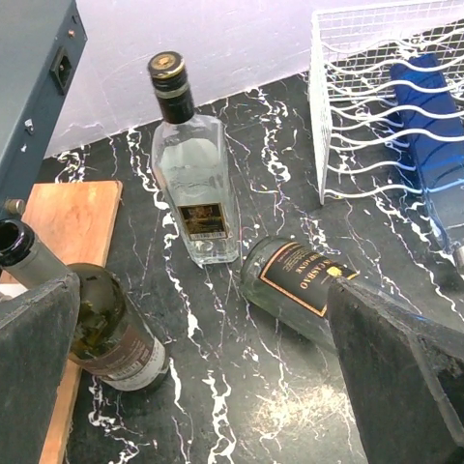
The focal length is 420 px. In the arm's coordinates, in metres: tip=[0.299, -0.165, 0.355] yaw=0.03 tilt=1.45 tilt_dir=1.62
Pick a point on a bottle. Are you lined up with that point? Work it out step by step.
Bottle: pixel (188, 157)
Going straight down, the gripper lands at: (250, 428)
Offset right in the picture ≈ -0.033 m
Offset up in the picture ≈ 0.193 m
Picture right, in the arm's axes = (cos(yaw), sin(yaw)) = (cos(0.03), sin(0.03)) = (1.000, 0.030)
Picture up, in the arm's axes = (-sin(yaw), cos(yaw)) = (-0.030, 1.000)
Move = offset right × picture right + offset up × picture up = -0.033 × (1.000, 0.030) + 0.193 × (-0.030, 1.000) = (-0.039, 0.192) m
New position = tip + move = (0.299, -0.165) + (-0.039, 0.192) = (0.260, 0.027) m
Length of the move = √((-0.039)² + 0.192²) = 0.196 m
Lined up (within 0.02 m)? 0.196 ≥ 0.02, so no
